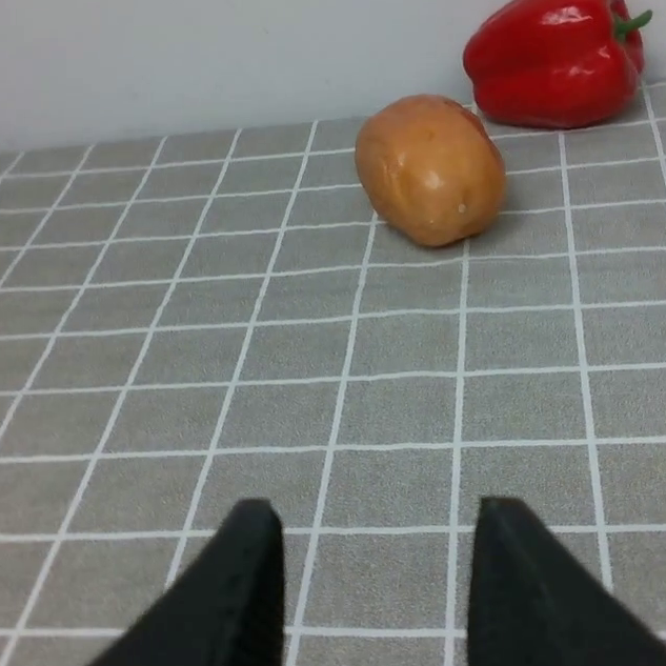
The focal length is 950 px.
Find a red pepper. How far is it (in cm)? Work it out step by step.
Location: (556, 47)
Edges: (468, 41), (643, 56)
Apparent size = √((643 - 468)² + (56 - 41)²) = 176 px
True size ≈ 9.0 cm
Distance from the camera = focal length × true size / apparent size = 950 × 9.0 / 176 = 48.6 cm
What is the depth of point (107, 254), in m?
0.48
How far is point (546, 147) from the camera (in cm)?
49.1
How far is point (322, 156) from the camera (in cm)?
52.4
